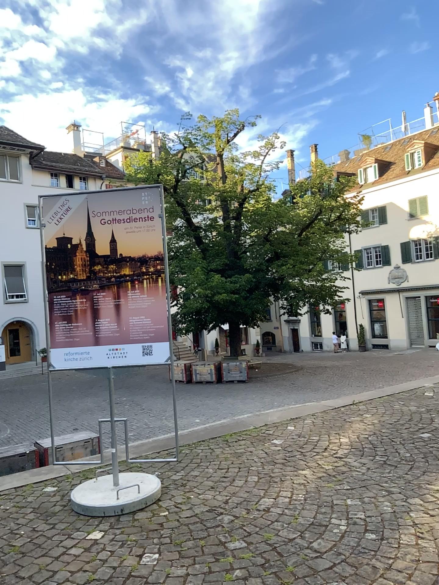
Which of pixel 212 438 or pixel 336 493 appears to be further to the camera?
pixel 212 438

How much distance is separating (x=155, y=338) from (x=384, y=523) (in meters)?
1.89

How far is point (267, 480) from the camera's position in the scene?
12.1 ft

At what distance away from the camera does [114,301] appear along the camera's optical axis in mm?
3613

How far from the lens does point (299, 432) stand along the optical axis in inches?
191

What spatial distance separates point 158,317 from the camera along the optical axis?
3.59m

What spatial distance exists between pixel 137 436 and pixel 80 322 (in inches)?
63.3

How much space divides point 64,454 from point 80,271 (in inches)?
72.3

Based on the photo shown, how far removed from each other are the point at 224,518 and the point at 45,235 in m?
2.31

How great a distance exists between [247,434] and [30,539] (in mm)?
2377

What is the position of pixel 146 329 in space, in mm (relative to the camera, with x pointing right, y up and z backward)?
(-530, -316, -3598)

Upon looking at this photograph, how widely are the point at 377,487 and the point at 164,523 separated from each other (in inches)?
58.7

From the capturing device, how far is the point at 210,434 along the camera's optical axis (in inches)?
190

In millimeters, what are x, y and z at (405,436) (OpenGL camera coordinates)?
(1728, -1396, -4543)

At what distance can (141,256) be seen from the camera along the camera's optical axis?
360cm

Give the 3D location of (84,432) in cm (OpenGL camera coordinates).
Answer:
(-134, -146, -491)

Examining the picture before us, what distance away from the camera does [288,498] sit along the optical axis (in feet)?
10.9

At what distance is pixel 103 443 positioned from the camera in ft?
15.0

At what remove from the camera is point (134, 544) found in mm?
2809
